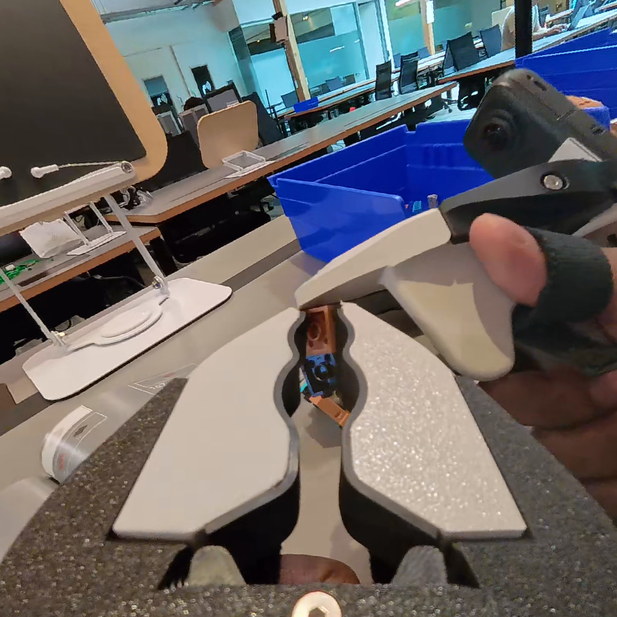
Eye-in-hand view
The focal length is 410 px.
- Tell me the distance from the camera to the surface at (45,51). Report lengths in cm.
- 48.7 cm
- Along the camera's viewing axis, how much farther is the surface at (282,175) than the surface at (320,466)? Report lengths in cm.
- 29.9 cm
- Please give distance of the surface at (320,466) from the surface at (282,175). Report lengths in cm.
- 39.7 cm
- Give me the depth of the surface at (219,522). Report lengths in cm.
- 6.3 cm
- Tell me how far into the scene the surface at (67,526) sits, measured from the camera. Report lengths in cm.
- 6.3 cm
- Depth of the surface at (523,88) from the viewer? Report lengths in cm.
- 20.1 cm
